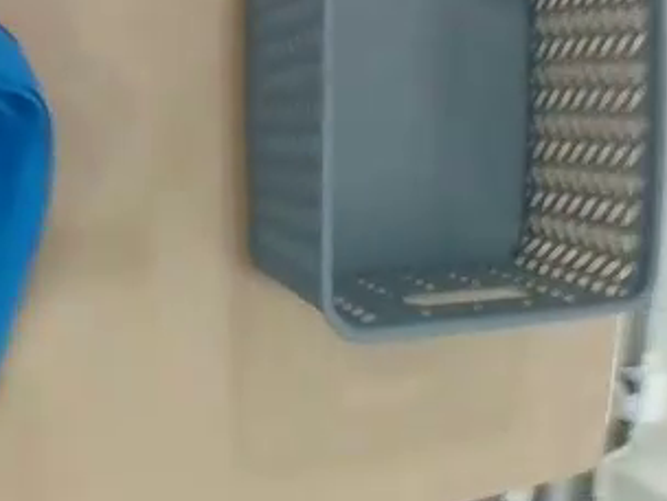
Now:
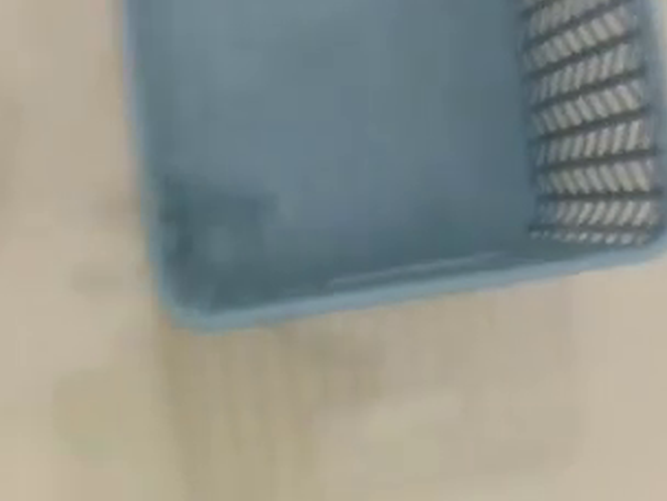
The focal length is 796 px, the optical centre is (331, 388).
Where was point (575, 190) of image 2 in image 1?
[562, 237]
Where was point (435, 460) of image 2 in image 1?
[419, 425]
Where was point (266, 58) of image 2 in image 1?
[346, 89]
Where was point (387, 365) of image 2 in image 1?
[396, 350]
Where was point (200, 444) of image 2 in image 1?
[249, 405]
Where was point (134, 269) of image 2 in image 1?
[217, 255]
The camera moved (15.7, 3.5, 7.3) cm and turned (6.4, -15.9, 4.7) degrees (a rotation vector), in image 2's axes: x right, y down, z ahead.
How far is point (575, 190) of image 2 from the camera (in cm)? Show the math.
In image 1: (562, 237)
Lens distortion: too large to triangulate
Depth ~ 38.4 cm
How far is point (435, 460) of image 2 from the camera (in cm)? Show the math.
In image 1: (419, 425)
Lens distortion: small
Without the rotation = (419, 425) rotated by (-6.4, 15.9, -4.7) degrees = (665, 504)
Parallax in x = 665 - 435 = 230 px
Pixels from centre = 665 - 331 = 334 px
Depth = (focal length * move right - pixels from centre * move ahead) / parallax = (796 * 15.7 - 334 * 7.3) / 230 = (12497.2 - 2438.2) / 230 = 10059 / 230 = 43.7 cm
